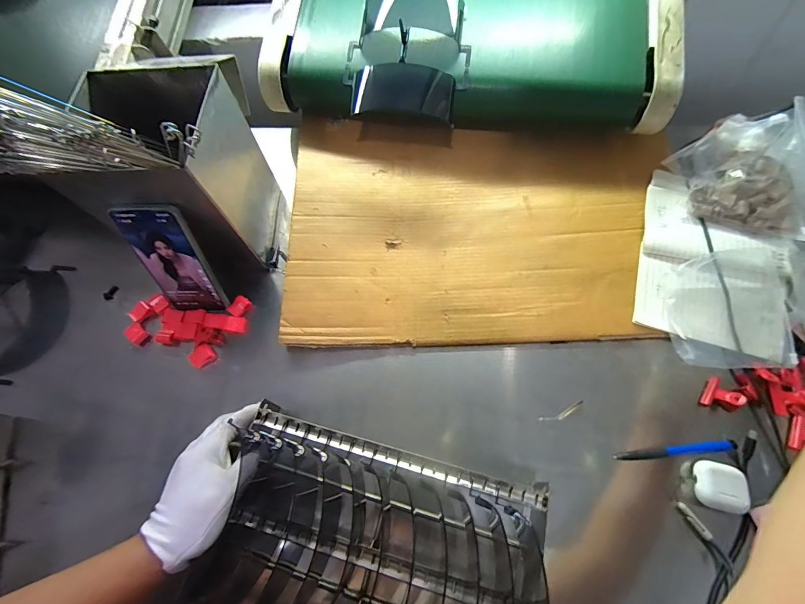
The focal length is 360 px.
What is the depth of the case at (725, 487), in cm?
37.7
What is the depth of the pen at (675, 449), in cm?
40.0
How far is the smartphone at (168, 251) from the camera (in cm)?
44.0
